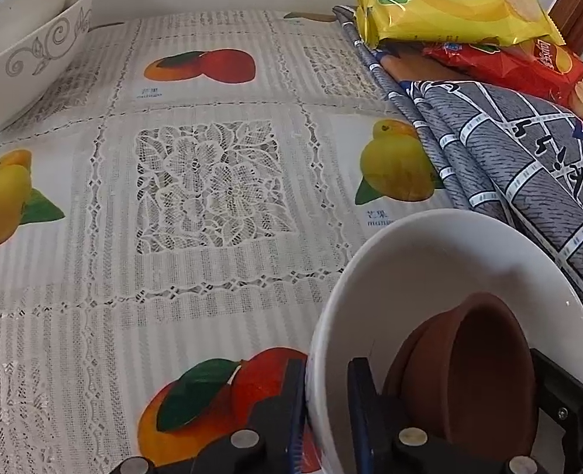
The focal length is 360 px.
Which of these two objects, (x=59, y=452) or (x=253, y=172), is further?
(x=253, y=172)

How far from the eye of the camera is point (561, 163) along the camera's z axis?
0.669ft

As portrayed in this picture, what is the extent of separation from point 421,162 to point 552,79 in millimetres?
198

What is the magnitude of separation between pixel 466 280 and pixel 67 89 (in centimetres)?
28.7

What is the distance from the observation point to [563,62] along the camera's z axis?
26.2 centimetres

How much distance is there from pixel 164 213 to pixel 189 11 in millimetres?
263

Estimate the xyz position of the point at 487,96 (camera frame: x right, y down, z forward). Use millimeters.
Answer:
(134, -104, 213)

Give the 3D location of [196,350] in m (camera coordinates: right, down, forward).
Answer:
(-0.040, 0.045, 0.139)

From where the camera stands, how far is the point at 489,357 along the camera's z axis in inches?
4.42

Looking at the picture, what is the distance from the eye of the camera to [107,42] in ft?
0.852

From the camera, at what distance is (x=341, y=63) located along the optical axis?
27.6 cm

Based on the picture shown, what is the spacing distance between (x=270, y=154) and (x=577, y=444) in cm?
19.7

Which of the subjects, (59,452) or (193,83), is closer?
(59,452)

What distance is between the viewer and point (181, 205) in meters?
0.176

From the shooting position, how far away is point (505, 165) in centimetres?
16.4

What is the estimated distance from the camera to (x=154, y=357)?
0.135 m

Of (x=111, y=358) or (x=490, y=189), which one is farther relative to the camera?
(x=490, y=189)

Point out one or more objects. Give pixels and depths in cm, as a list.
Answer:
- small brown bowl [472, 374]: 11.2 cm
- plain white bowl [455, 270]: 12.9 cm
